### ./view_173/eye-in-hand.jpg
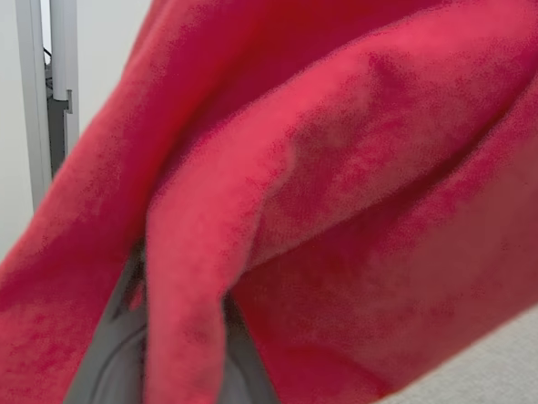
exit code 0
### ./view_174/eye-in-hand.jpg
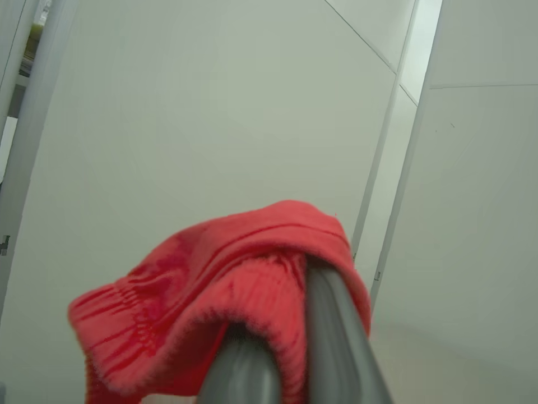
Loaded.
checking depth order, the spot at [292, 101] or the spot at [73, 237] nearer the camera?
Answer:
the spot at [73, 237]
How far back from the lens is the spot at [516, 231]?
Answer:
71.8 centimeters
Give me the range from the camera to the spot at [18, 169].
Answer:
44.3 centimeters
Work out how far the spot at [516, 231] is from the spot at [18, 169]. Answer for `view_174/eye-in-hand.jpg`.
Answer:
114.9 centimeters
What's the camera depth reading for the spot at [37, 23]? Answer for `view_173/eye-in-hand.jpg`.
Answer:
54.6 centimeters
